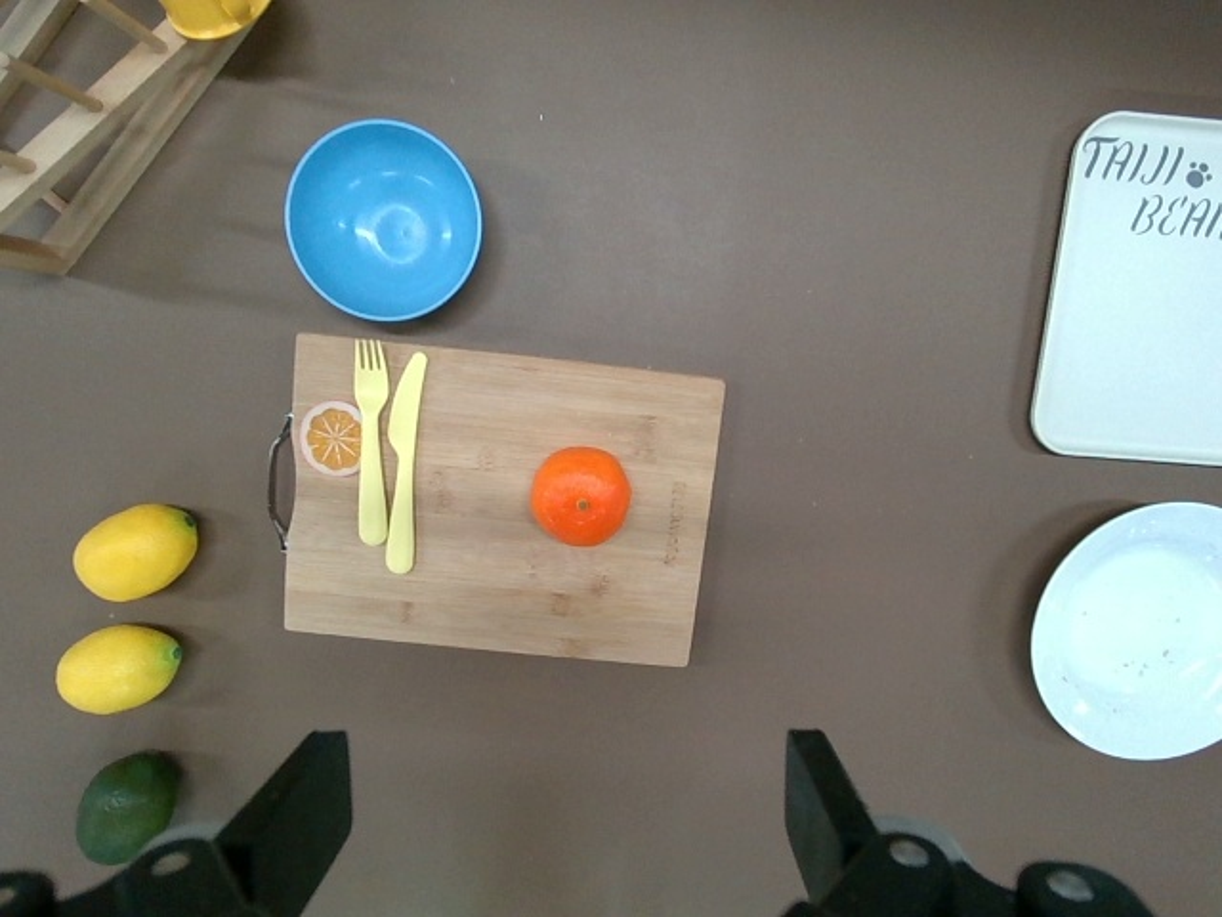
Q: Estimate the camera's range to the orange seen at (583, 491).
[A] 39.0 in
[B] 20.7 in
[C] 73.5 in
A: [B]
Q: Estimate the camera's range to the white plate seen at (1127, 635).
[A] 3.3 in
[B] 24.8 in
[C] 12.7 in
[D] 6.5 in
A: [B]
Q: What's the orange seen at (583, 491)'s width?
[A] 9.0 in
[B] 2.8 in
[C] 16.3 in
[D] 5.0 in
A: [B]
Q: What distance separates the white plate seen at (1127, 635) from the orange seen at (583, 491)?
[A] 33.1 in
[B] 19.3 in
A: [B]
